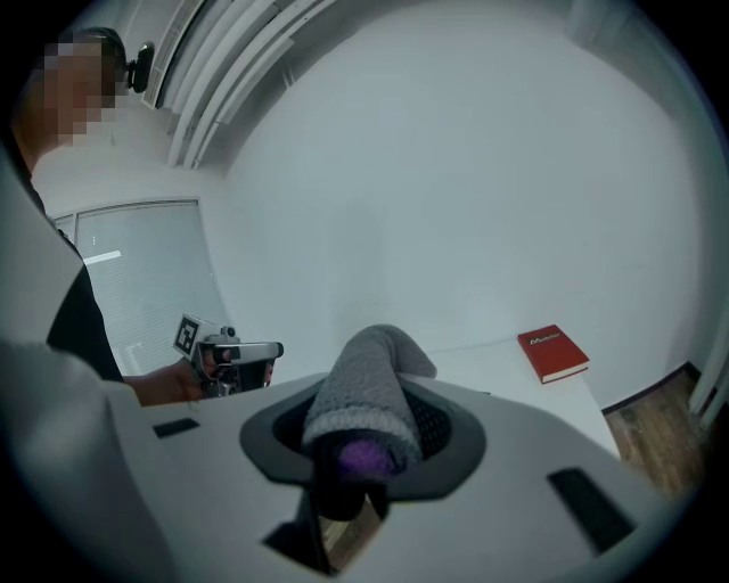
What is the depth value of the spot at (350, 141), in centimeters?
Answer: Maybe 67.7 centimeters.
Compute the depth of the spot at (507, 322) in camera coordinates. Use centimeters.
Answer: Roughly 57.1 centimeters.
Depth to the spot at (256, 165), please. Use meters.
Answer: That's 1.013 meters.
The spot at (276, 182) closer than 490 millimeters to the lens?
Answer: no
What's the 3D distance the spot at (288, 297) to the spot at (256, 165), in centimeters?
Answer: Looks like 104.4 centimeters.
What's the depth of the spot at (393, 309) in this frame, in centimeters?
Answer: Close to 79.8 centimeters.
